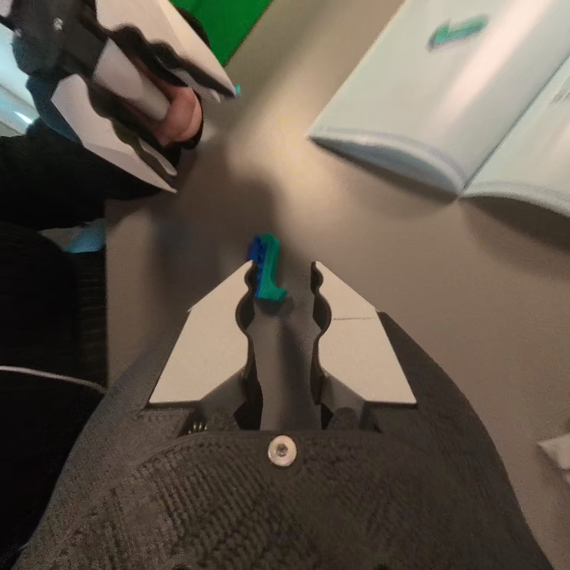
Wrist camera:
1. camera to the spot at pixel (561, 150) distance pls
About 11.8cm.
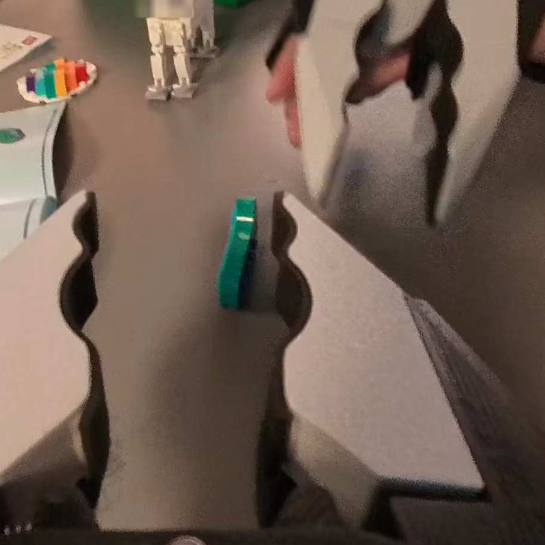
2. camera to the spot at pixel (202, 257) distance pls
About 23.6cm.
